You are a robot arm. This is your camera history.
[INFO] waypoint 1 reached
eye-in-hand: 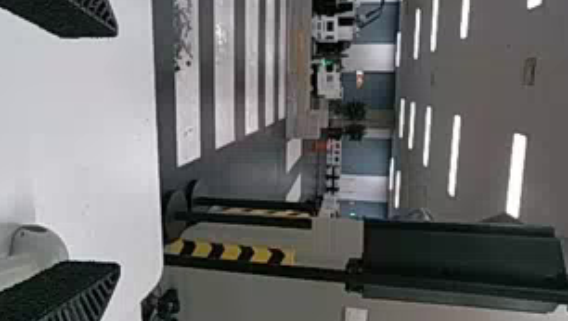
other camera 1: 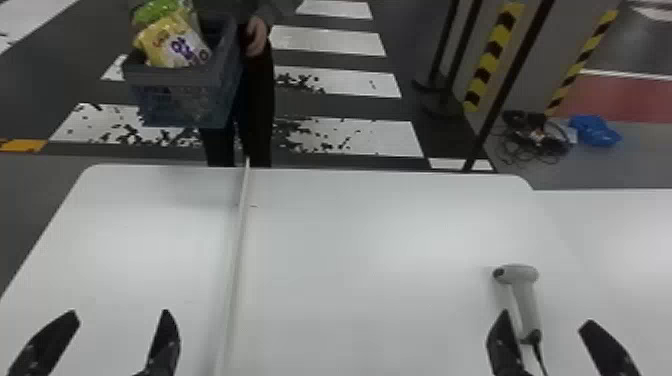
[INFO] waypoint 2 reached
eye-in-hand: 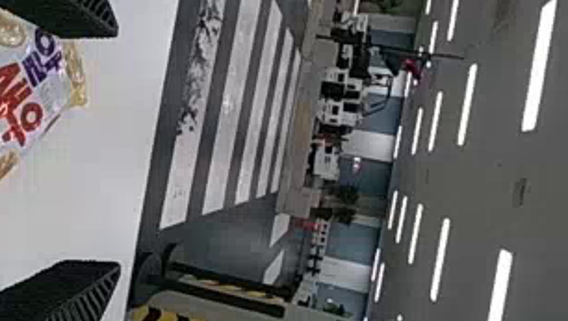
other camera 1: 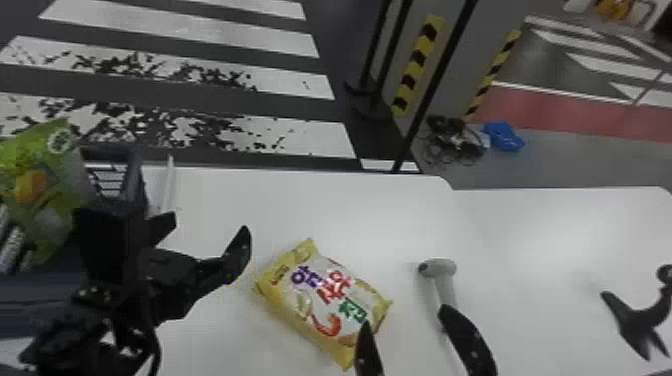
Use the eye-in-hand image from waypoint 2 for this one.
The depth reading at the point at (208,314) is 2.6m.
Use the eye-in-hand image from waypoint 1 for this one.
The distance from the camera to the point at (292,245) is 2.6m.
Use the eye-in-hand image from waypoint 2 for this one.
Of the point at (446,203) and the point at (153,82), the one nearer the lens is the point at (153,82).
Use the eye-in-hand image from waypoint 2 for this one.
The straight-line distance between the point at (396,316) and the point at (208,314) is 7.2m.
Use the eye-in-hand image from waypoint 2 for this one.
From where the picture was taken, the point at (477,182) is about 5.2m away.
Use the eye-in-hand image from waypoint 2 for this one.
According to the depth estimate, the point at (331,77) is 9.3m from the camera.
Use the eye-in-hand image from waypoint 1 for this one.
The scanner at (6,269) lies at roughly 0.4m from the camera.
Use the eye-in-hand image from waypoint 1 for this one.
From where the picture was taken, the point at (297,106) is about 7.2m away.
